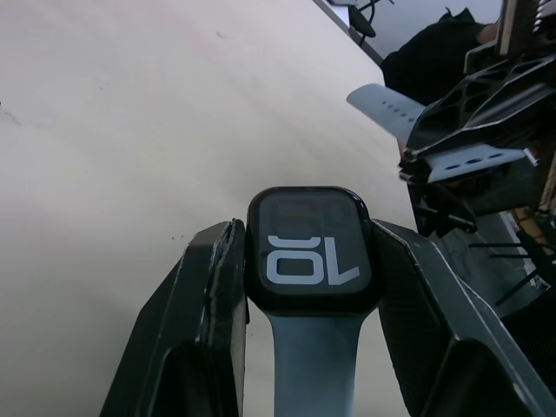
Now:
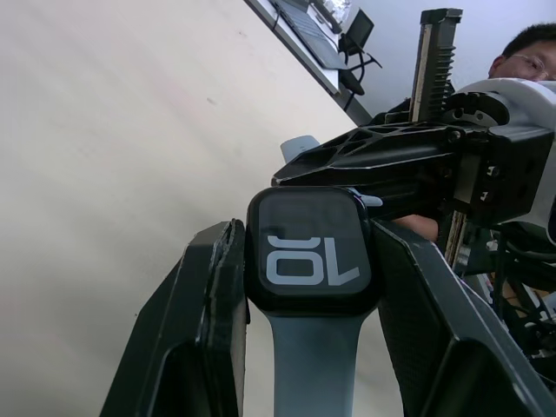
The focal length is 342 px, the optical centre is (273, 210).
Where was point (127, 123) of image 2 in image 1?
[181, 88]
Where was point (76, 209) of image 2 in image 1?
[158, 182]
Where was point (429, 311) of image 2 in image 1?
on the gripper
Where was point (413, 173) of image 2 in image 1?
[525, 114]
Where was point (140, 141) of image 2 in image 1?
[196, 105]
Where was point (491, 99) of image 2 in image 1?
out of view
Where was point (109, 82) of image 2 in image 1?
[154, 45]
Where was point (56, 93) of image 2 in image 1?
[111, 62]
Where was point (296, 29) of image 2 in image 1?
out of view
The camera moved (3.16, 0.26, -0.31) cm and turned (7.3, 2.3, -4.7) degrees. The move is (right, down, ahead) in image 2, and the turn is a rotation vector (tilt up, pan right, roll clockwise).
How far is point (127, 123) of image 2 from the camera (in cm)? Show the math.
Match in image 1: (181, 88)
Lens distortion: small
Without the rotation = (181, 88) rotated by (-7.3, -2.3, 4.7) degrees = (178, 127)
Shift in x = 178 - 127 = 51 px
Pixels from centre = 178 - 273 = -95 px
Depth = (focal length * move right - pixels from centre * move ahead) / shift = (342 * 3.16 - (-95) * (-0.31)) / 51 = (1080.72 - 29.45) / 51 = 1051.27 / 51 = 20.6 cm
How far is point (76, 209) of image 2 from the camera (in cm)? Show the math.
Match in image 1: (158, 182)
Lens distortion: small
Without the rotation = (158, 182) rotated by (-7.3, -2.3, 4.7) degrees = (144, 216)
Shift in x = 144 - 76 = 68 px
Pixels from centre = 144 - 273 = -129 px
Depth = (focal length * move right - pixels from centre * move ahead) / shift = (342 * 3.16 - (-129) * (-0.31)) / 68 = (1080.72 - 39.99) / 68 = 1040.73 / 68 = 15.3 cm
